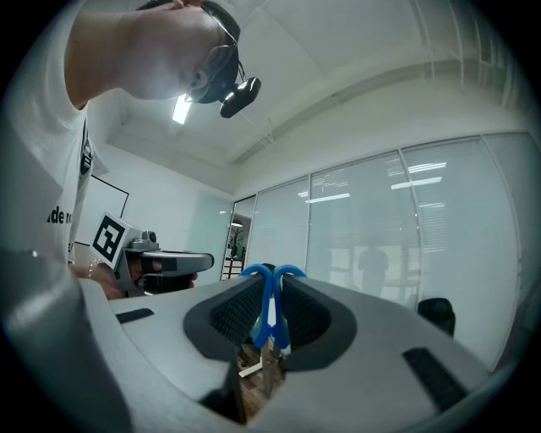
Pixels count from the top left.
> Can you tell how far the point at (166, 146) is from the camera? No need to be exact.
6 ft
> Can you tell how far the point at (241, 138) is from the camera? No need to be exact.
8 ft
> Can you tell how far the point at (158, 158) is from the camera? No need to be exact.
6 ft
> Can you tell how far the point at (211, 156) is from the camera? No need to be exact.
8 ft
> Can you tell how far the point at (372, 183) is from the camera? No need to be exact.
3 ft
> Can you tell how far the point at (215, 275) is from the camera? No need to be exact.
8 ft
